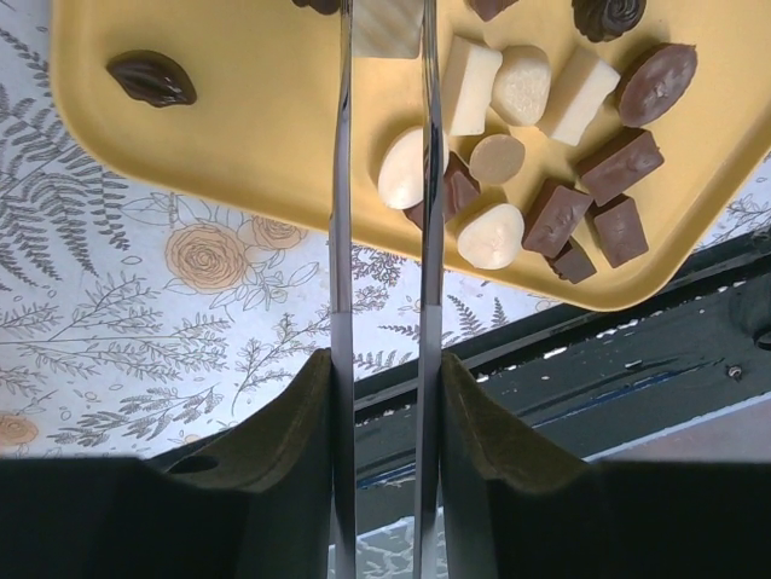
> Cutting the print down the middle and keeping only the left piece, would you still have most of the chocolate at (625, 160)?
no
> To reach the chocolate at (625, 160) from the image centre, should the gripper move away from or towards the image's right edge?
towards
